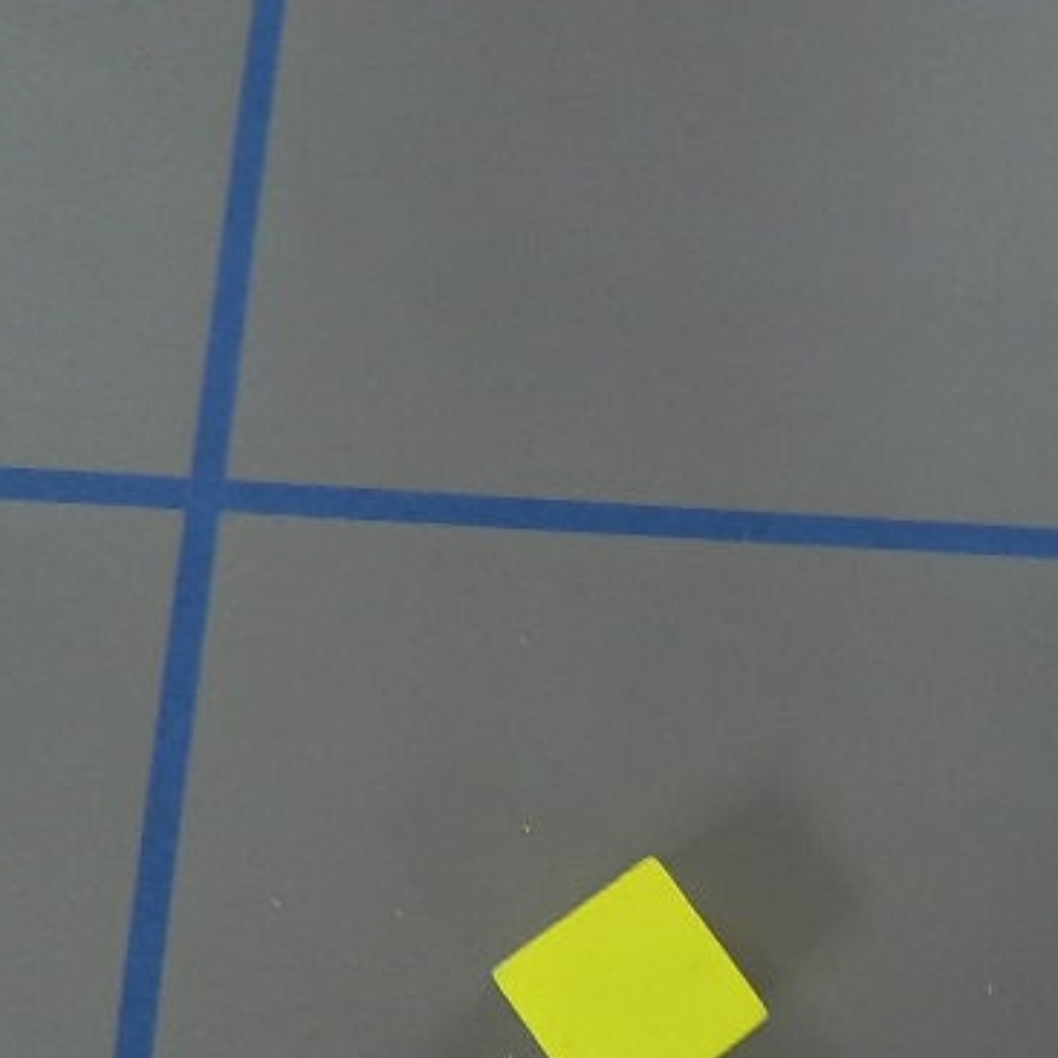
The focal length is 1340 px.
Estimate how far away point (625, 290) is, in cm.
40.0
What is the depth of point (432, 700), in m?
0.369
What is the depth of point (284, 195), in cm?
39.6
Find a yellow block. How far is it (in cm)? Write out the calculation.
Location: (631, 995)
Edges: (551, 1054), (712, 937)
Size in the image = √((712 − 551)² + (1054 − 937)²) = 199 px
Real size ≈ 4.5 cm
Distance from the camera = focal length × real size / size in the image = 1340 × 4.5 / 199 = 30.3 cm
